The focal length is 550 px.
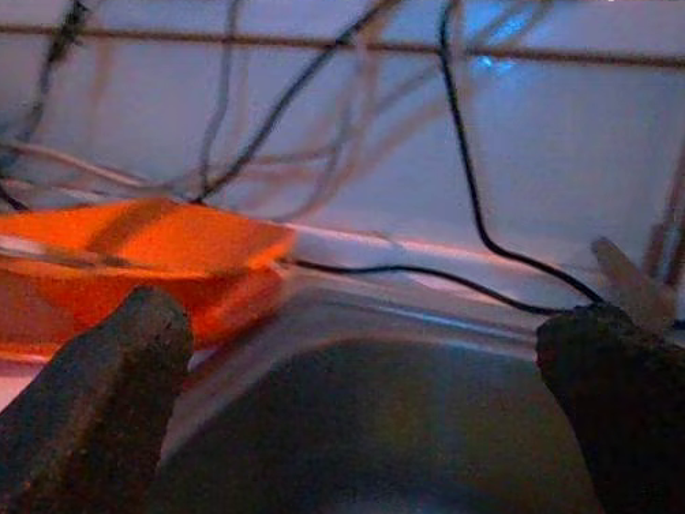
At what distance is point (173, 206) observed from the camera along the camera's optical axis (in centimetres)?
45.0

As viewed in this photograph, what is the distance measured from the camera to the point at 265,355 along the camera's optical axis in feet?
1.166

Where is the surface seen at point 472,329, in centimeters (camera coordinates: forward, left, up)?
(41.1, -9.7, -5.4)

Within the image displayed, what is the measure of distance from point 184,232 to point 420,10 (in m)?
0.253

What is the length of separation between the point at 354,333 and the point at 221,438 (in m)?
0.137

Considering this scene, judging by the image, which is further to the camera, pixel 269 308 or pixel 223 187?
pixel 223 187

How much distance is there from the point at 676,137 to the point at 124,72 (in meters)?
0.487

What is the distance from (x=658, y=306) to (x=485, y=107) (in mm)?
195

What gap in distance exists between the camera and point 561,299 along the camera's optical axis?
44.2 centimetres

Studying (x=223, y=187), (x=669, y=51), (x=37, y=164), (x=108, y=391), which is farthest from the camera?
(x=37, y=164)

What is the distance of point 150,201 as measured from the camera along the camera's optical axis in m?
0.450

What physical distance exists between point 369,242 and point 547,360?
1.323 feet

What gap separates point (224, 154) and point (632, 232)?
357 mm

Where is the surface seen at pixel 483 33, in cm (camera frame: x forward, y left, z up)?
(41.7, -10.5, 16.7)

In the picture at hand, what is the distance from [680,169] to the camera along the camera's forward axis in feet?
1.206

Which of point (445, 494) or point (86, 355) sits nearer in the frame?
point (86, 355)

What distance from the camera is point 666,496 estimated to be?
71mm

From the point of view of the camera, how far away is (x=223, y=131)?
0.512 meters

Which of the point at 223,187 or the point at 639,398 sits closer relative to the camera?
the point at 639,398

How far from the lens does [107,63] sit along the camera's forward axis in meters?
0.546

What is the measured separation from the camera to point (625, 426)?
0.259 ft

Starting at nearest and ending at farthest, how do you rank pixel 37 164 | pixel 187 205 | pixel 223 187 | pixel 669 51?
pixel 669 51 → pixel 187 205 → pixel 223 187 → pixel 37 164

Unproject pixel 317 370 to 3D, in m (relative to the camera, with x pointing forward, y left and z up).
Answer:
(0.379, 0.019, -0.079)
